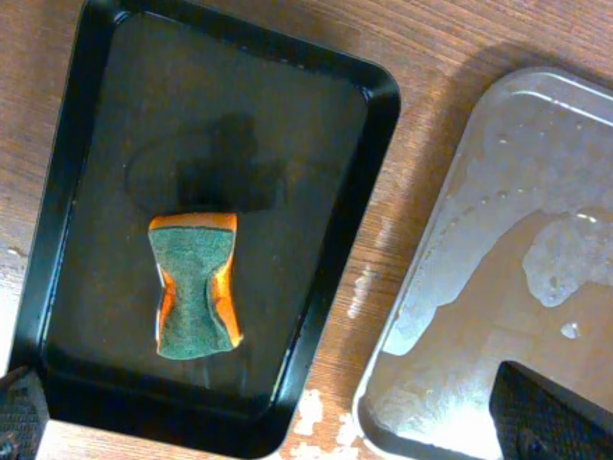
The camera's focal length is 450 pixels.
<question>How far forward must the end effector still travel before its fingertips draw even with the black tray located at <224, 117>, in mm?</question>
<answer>About 230 millimeters</answer>
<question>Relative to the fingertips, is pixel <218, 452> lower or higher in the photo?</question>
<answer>Lower</answer>
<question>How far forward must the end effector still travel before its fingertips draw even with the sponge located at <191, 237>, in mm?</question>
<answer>About 178 millimeters</answer>
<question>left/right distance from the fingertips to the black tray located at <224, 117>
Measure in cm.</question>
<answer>Left by 3.0 centimeters</answer>
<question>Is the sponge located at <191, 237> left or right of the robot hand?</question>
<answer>Left</answer>
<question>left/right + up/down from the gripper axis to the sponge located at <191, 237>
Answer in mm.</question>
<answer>Left by 49 millimeters; down by 55 millimeters</answer>
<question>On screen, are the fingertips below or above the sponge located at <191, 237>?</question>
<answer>Below</answer>
